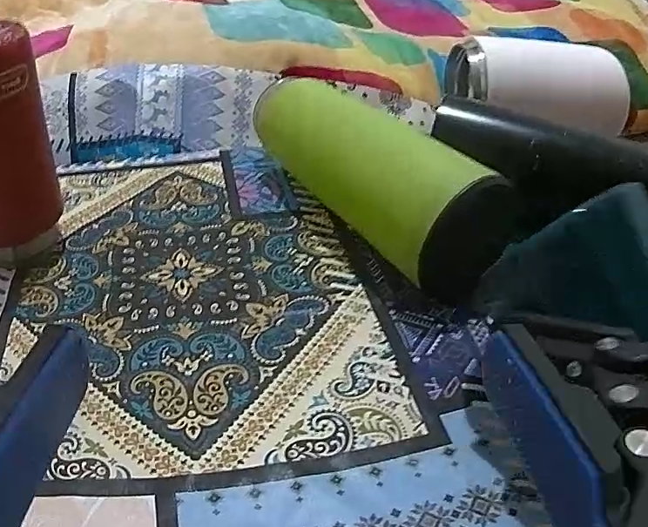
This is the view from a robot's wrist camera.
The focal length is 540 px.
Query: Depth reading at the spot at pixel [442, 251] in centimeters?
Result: approx. 23.1 centimeters
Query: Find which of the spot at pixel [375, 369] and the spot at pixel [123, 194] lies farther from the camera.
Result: the spot at pixel [123, 194]
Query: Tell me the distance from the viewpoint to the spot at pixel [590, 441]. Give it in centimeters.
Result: approx. 7.8 centimeters
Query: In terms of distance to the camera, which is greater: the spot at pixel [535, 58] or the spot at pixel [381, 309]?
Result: the spot at pixel [535, 58]
